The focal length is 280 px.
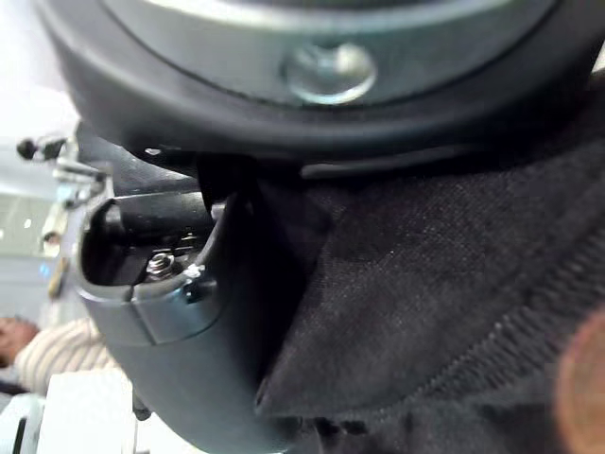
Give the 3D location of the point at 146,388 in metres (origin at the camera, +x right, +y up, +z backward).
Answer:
(-0.038, -0.037, -0.068)

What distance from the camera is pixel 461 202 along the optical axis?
0.188ft

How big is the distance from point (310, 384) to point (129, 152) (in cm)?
7.0

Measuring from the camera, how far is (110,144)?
6.3 centimetres

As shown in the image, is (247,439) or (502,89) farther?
(247,439)

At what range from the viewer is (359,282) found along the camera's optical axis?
64 millimetres

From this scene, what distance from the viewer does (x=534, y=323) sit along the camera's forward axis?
0.052 meters

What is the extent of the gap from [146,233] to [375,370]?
0.206 ft

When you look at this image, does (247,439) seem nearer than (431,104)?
No

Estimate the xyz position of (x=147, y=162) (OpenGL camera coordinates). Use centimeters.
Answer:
(-3.6, 1.5, -6.4)

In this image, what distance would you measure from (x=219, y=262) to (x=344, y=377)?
0.130ft

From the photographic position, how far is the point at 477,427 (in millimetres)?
66

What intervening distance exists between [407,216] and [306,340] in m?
0.037

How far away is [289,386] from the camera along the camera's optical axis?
71 mm

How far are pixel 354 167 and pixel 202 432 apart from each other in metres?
0.079

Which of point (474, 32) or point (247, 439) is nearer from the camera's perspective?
point (474, 32)

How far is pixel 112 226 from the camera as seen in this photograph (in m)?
0.071

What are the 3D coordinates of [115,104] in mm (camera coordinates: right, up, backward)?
(-36, 24, -54)

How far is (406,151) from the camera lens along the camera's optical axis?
59 mm

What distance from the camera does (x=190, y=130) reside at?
5.5 centimetres
